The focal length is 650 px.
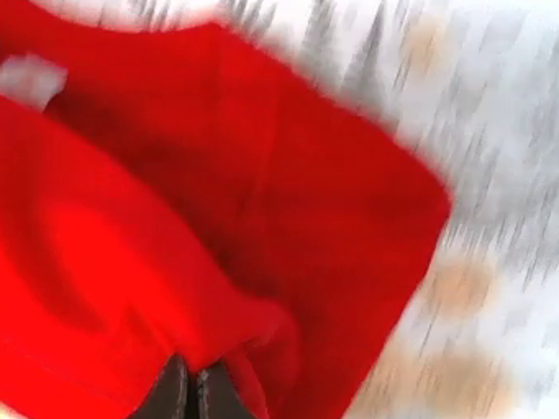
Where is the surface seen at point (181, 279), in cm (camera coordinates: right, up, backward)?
(-2.3, -1.6, -14.6)

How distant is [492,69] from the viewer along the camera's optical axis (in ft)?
0.701

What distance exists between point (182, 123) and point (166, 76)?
19 mm

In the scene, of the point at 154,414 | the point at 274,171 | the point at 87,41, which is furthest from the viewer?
the point at 87,41

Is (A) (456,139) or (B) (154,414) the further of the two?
(A) (456,139)

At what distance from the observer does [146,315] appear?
0.473 ft

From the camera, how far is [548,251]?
21.9cm

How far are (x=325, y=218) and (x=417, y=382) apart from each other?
0.072 m

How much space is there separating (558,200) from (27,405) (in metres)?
0.250

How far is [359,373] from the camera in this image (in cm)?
24.6

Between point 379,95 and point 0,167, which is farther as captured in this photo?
point 379,95

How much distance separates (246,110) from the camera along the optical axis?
23.9cm

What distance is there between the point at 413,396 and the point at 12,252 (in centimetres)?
16.1

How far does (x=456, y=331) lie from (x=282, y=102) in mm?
102

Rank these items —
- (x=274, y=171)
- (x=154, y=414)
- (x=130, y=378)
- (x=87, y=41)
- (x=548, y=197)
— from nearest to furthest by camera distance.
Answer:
(x=154, y=414), (x=130, y=378), (x=548, y=197), (x=274, y=171), (x=87, y=41)

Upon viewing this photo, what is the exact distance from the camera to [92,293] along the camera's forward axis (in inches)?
5.93

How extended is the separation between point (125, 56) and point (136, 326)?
0.140m

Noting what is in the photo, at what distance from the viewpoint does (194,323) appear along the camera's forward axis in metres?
0.138

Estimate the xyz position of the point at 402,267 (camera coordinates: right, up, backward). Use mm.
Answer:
(43, -21, -232)

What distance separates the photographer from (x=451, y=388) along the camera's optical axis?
24.0cm

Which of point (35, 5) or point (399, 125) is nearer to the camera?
point (399, 125)

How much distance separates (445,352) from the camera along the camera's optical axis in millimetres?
238

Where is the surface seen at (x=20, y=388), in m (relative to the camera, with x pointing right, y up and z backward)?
(-0.126, -0.087, -0.295)
